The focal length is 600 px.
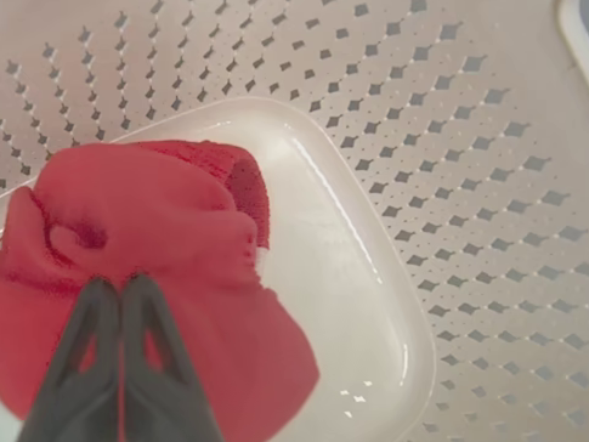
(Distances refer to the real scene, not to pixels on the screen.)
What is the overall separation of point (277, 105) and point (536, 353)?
146mm

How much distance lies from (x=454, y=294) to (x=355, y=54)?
0.12 metres

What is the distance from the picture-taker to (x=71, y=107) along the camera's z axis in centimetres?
20.0

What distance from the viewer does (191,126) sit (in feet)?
0.85

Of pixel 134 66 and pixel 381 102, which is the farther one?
pixel 381 102

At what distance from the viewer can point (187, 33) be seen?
0.20 metres

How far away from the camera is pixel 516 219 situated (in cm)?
25.0

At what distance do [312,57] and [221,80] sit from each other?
0.118 feet

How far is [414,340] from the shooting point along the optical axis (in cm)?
30.6

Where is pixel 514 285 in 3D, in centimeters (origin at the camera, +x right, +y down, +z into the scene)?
(8.4, 2.6, 26.3)

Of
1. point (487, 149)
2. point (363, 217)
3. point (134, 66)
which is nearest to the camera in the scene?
point (134, 66)

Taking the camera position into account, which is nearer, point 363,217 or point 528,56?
point 528,56

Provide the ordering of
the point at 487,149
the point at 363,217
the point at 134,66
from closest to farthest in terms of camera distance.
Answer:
the point at 134,66
the point at 487,149
the point at 363,217

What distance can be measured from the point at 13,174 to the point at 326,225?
15.0 centimetres

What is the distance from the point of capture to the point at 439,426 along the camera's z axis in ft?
0.96

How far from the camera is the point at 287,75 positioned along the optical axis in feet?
0.84

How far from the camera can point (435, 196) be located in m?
0.28

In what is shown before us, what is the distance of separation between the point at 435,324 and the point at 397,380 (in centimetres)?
3.2

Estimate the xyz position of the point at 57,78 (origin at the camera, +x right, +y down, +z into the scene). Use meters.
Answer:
(-0.074, -0.046, 0.181)

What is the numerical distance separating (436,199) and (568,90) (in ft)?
0.26

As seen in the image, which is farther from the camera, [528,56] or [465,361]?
[465,361]

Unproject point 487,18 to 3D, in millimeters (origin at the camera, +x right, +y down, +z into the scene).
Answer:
(59, -64, 213)

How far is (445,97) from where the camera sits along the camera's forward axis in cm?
24.7
